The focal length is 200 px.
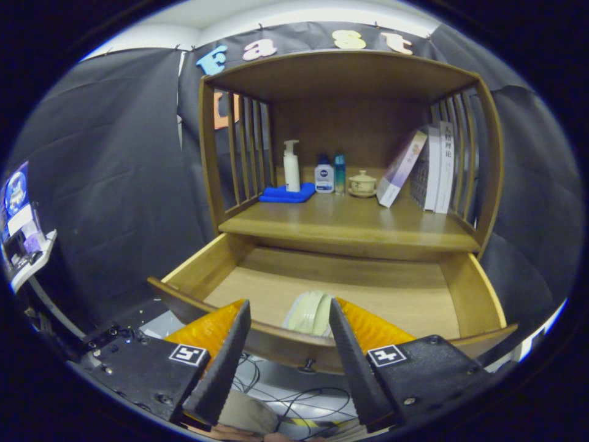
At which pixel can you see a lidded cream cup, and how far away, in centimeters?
(362, 183), 53.8 centimeters

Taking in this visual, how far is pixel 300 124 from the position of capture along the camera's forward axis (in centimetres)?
59.1

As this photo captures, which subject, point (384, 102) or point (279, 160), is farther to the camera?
point (279, 160)

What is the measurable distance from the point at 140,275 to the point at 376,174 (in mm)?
1397

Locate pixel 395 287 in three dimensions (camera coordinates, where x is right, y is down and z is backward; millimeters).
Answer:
(199, 150, -332)

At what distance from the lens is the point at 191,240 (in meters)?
1.208

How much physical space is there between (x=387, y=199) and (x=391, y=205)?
0.037 m

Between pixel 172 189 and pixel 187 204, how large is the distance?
156mm

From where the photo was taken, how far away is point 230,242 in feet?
1.389

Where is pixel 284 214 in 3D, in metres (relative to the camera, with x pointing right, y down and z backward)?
(-0.023, -0.018, -0.469)

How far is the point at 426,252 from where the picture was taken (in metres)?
0.375

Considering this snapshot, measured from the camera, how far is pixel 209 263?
1.182ft

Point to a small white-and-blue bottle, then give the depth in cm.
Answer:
(324,177), 60.7 cm

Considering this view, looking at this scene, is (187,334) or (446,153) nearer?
(187,334)

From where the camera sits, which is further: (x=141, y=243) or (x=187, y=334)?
(x=141, y=243)

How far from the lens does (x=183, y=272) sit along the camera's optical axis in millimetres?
292

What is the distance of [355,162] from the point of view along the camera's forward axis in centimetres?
59.1

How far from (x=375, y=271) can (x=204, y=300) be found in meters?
0.362

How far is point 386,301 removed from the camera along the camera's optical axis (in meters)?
0.303
